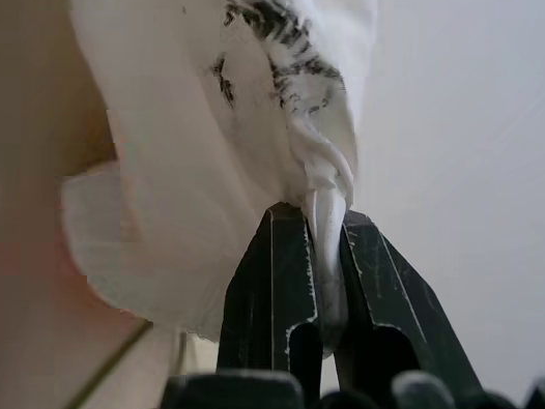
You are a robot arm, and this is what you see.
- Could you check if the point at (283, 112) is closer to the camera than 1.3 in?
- no
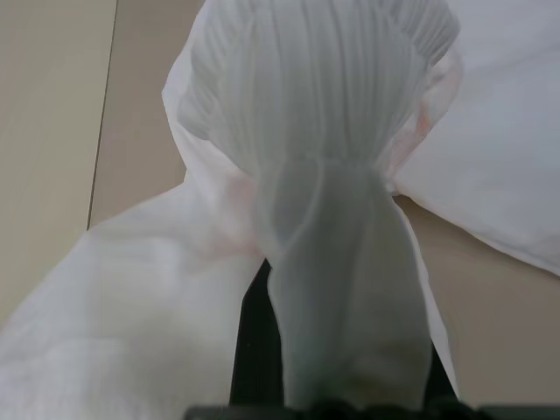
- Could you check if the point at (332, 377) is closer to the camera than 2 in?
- no
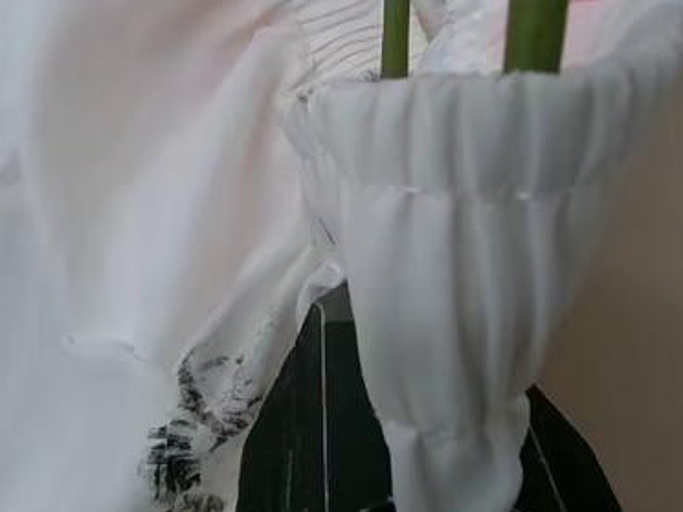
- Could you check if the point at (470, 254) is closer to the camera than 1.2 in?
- no
